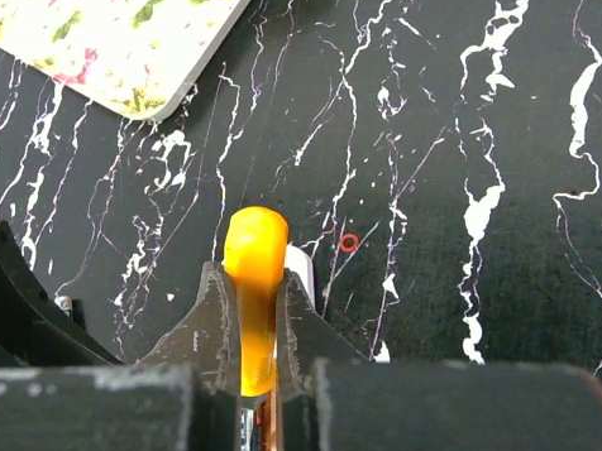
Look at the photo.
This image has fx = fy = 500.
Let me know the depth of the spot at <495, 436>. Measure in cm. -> 3.3 centimeters
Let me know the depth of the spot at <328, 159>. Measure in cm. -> 26.9 centimeters
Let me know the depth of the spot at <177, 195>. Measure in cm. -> 29.9 centimeters
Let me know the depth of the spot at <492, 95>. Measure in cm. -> 24.8 centimeters
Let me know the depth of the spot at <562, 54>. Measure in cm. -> 24.2 centimeters
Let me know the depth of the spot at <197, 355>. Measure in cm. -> 8.5 centimeters
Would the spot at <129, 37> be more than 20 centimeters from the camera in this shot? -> Yes
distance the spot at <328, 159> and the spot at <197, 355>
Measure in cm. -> 19.6 centimeters
